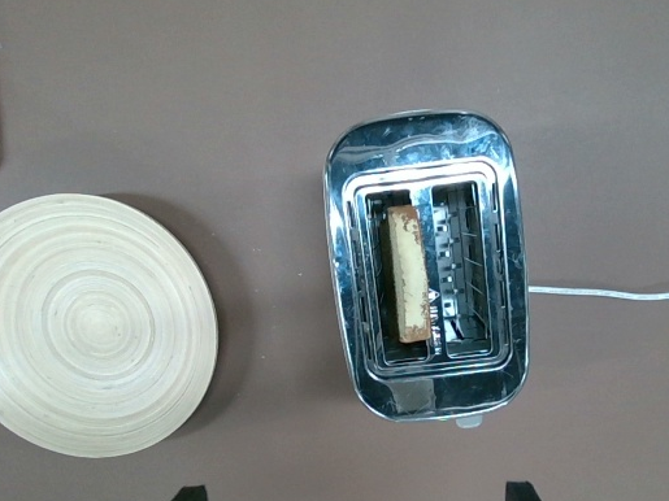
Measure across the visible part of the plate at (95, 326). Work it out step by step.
Real size ≈ 30.0 cm
Opposite edges: (95, 196), (95, 456)
Apparent size = 456 - 196 = 260 px
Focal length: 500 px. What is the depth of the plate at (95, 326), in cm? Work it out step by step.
Depth = focal length × real size / apparent size = 500 × 30.0 / 260 = 57.7 cm
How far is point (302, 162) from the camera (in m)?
0.561
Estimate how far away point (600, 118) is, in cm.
54.8
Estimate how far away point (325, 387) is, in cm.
60.7
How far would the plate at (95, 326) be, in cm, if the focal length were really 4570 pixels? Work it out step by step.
Depth = focal length × real size / apparent size = 4570 × 30.0 / 260 = 527.3 cm
